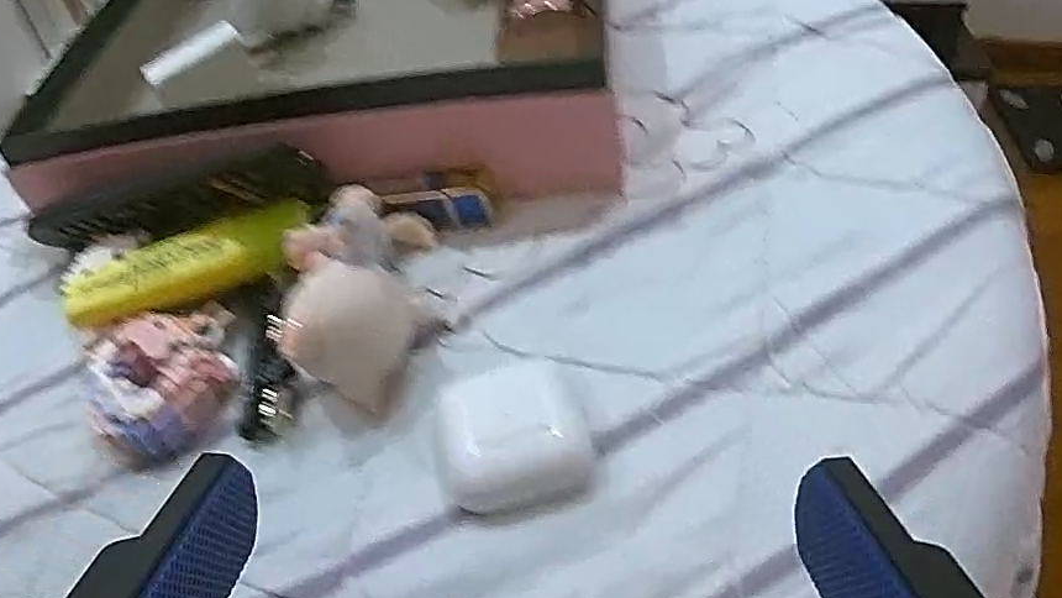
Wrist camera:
**Depth of the white earbud case from the viewer? Report lengths in centimetres. No need to be exact.**
Maybe 21 cm.

**How wide is the white earbud case, so I know how far to open the claw? Report lengths in centimetres. No need to be exact.**
Probably around 4 cm.

